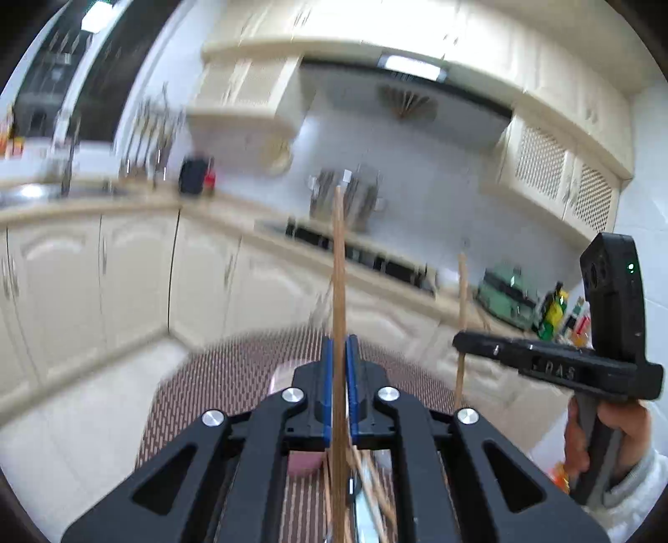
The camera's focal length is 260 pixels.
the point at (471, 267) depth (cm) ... 123.6
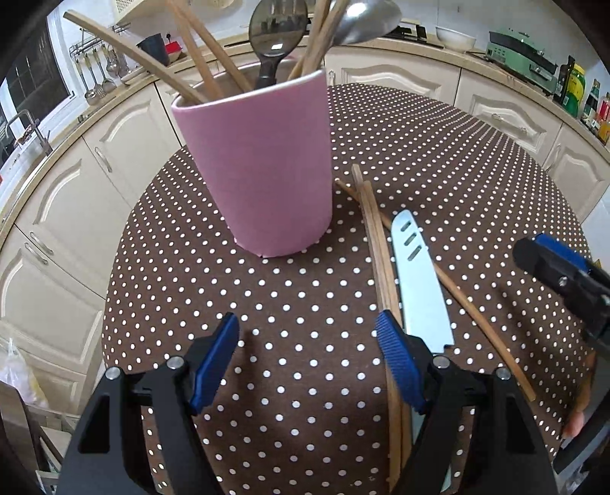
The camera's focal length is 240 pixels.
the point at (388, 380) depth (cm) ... 10.8
